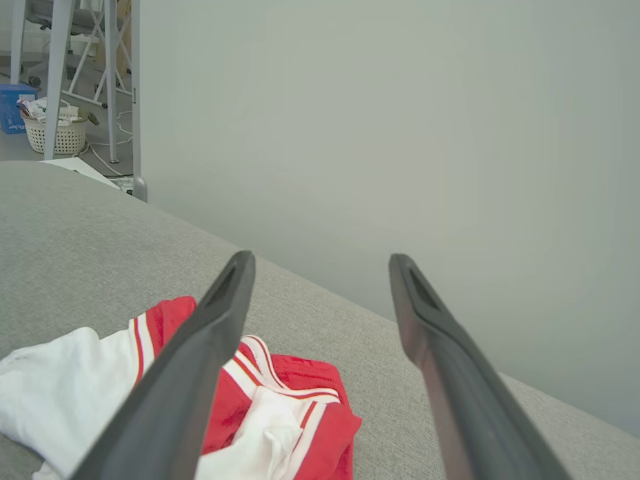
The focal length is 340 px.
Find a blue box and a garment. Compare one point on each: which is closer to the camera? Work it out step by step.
Blue box: pixel (7, 92), depth: about 138.2 cm
Garment: pixel (56, 387), depth: about 23.2 cm
Comparison: 23.2 < 138.2
Closer to the camera: garment
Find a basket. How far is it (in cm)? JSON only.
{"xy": [72, 134], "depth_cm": 136.3}
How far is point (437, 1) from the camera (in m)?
0.433
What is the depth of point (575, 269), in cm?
45.8
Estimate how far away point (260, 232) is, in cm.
71.4
